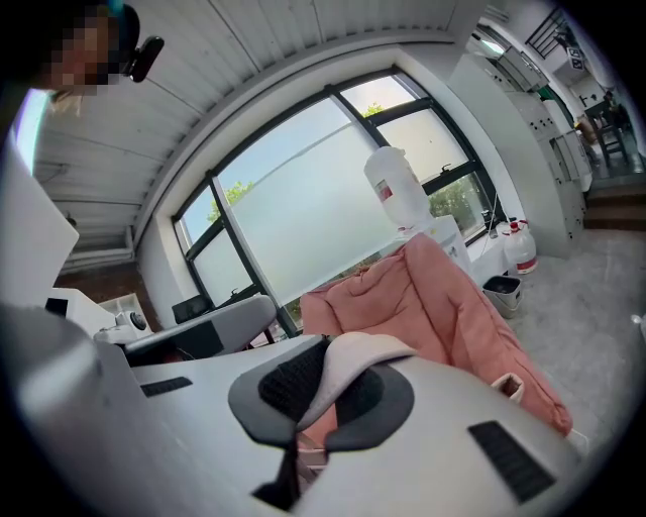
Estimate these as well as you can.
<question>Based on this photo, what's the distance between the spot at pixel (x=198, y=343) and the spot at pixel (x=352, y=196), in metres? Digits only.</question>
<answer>1.50</answer>
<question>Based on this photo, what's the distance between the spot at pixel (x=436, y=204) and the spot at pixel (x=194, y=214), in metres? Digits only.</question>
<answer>2.96</answer>
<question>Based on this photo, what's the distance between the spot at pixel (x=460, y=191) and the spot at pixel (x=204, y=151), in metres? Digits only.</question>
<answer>2.83</answer>
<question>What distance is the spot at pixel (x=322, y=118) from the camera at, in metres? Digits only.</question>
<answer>1.31</answer>
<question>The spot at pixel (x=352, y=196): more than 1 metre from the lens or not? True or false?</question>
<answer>True.</answer>
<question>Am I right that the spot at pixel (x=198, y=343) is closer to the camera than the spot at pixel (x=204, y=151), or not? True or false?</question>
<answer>True.</answer>
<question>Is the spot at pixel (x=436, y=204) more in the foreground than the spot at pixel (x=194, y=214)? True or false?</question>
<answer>True.</answer>
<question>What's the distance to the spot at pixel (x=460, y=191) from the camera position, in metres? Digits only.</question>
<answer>1.26</answer>
